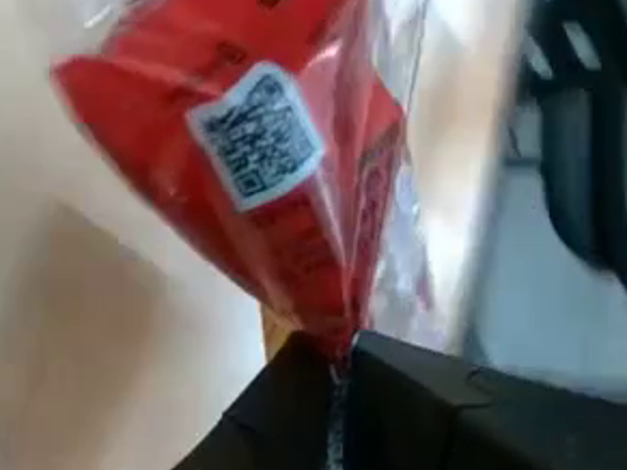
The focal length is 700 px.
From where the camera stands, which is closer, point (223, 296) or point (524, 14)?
point (223, 296)

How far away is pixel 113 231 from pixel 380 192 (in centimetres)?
12.8

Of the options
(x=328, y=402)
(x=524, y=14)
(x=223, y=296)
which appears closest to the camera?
(x=328, y=402)

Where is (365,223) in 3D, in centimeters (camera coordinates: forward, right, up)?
(10.1, 0.7, 0.2)

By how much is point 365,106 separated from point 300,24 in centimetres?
1.5

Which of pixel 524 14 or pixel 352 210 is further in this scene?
pixel 524 14

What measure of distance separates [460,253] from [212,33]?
31.0 cm

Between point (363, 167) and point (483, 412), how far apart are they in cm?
4.7

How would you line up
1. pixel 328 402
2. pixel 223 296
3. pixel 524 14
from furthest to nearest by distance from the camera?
1. pixel 524 14
2. pixel 223 296
3. pixel 328 402

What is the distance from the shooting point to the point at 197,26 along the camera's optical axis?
91 millimetres

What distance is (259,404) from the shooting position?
0.077 meters

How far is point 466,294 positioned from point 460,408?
0.334 metres

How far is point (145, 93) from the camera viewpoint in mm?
86

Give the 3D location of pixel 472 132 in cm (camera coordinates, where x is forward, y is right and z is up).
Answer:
(42.0, 9.3, 6.0)

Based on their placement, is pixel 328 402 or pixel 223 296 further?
pixel 223 296

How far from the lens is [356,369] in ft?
0.293

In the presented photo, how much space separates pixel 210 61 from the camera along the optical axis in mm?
87

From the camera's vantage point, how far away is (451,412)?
0.207 feet

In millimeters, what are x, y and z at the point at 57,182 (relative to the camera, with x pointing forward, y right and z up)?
(195, -74, 15)

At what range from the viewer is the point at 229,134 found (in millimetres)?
87

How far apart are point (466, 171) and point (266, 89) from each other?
333 millimetres

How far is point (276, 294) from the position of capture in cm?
9.6

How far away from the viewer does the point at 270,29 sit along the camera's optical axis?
0.302ft
